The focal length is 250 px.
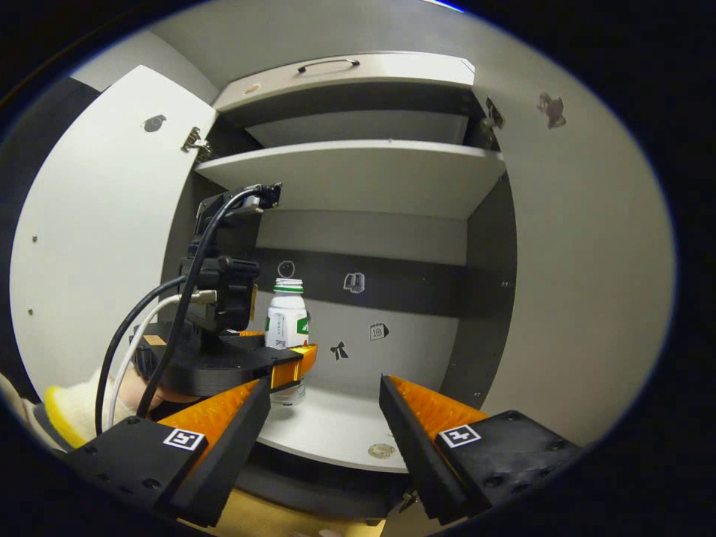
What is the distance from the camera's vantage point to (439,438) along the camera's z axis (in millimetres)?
66

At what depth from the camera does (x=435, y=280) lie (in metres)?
0.455

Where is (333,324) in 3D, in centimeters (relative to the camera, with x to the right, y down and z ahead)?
(-4.8, 12.9, 47.5)

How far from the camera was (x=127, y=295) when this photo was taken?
21.2 centimetres

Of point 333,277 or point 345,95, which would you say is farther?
point 333,277

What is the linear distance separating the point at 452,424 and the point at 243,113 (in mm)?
562

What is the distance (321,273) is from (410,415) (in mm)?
417

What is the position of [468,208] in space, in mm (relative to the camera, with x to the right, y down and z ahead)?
(208, -125, 399)

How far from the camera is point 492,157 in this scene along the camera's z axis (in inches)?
9.17

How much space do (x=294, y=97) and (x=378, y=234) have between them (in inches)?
13.79

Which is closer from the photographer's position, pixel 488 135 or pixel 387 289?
pixel 488 135

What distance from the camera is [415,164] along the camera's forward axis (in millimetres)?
290

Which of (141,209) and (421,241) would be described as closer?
(141,209)

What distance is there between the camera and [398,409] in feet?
0.336

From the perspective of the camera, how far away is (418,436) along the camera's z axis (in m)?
0.074

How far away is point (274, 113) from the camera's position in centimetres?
35.2

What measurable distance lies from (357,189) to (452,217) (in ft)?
0.687
